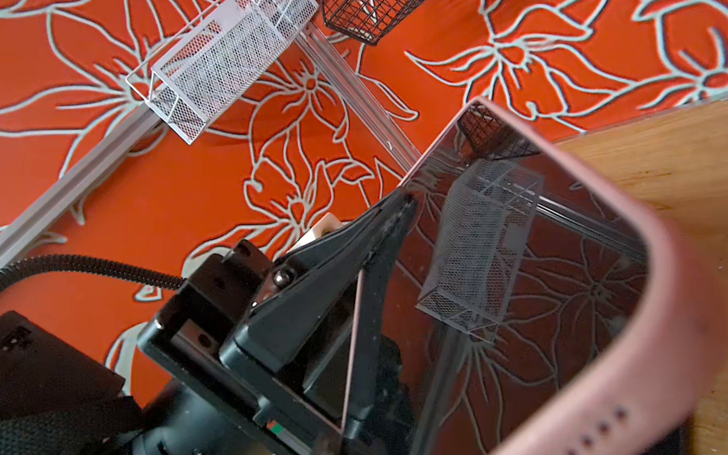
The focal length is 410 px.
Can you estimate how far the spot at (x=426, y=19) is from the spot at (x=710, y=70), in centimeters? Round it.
Roughly 35 cm.
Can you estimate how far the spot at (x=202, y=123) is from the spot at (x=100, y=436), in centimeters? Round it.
Roughly 47 cm.
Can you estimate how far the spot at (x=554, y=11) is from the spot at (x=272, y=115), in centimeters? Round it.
Roughly 47 cm.
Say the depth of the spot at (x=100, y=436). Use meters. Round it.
Roughly 0.19 m.
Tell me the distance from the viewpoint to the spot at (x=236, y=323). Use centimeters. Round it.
Roughly 17 cm.
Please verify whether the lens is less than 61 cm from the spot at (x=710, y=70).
Yes.
